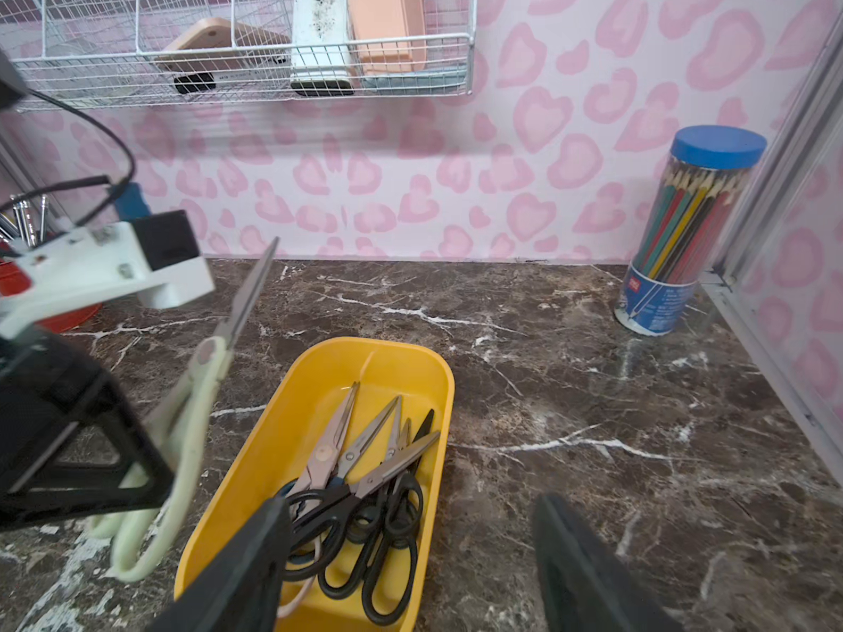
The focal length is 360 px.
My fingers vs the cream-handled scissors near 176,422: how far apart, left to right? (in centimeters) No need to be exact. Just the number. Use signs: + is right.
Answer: -13
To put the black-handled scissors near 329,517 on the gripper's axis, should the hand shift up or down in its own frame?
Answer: down
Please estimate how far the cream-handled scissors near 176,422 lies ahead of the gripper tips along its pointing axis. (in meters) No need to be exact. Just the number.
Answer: 0.10
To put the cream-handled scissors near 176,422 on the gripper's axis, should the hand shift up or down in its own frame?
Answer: down
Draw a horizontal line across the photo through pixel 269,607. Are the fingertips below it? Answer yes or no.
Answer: No.
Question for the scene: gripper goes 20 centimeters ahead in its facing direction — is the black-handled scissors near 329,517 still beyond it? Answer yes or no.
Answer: No.
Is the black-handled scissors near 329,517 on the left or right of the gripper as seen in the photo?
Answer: left
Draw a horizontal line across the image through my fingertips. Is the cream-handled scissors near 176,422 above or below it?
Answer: Above.
